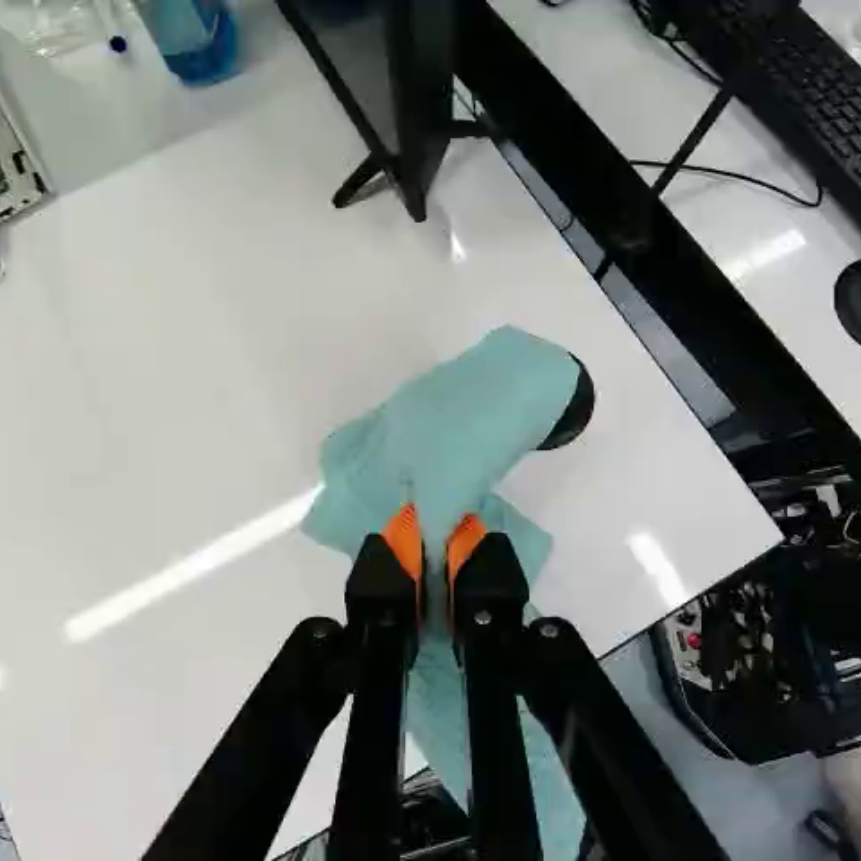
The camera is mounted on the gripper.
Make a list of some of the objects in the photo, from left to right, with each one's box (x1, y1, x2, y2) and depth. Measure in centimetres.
blue plastic bottle: [135, 0, 237, 86], 37.9 cm
black monitor: [278, 0, 463, 221], 22.4 cm

